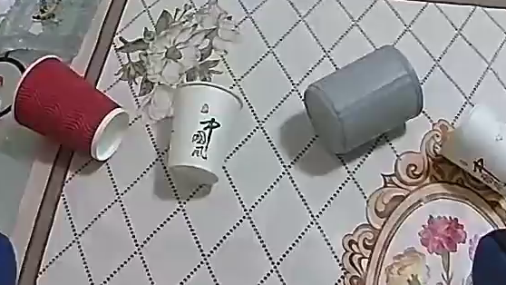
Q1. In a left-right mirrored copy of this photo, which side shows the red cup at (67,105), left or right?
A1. right

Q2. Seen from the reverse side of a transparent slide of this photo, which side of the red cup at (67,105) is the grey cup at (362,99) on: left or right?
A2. left

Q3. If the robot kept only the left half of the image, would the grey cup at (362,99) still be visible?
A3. no

